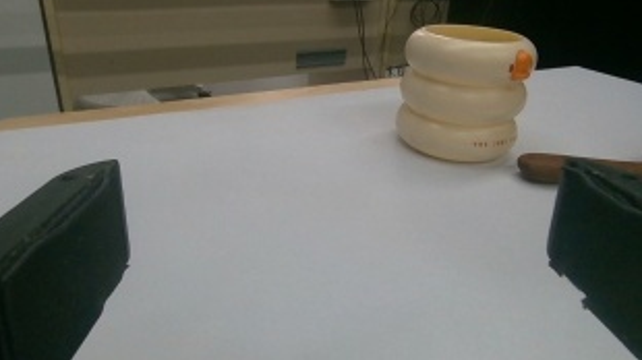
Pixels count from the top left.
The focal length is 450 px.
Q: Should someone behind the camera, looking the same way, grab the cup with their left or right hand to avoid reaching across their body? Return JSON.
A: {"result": "right"}
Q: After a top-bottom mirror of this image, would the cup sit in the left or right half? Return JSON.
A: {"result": "right"}
